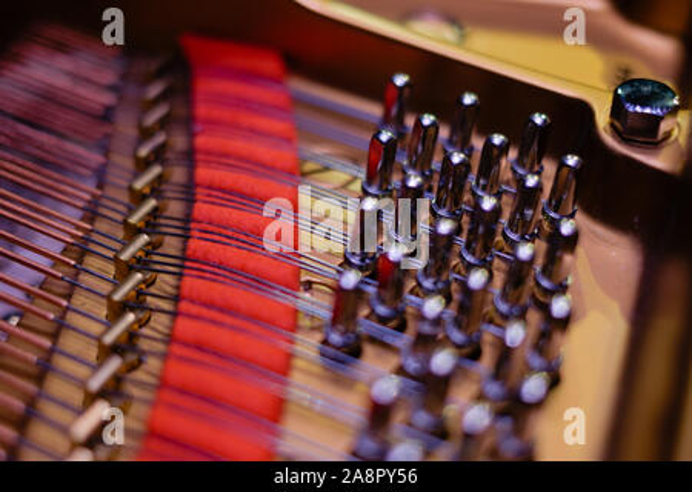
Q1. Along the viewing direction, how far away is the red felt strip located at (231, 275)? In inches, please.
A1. 16.6 in

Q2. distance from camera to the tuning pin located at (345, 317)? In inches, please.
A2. 15.8 in

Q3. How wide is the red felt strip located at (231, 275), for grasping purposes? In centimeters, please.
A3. 3.4 cm

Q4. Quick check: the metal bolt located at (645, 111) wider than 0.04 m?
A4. no

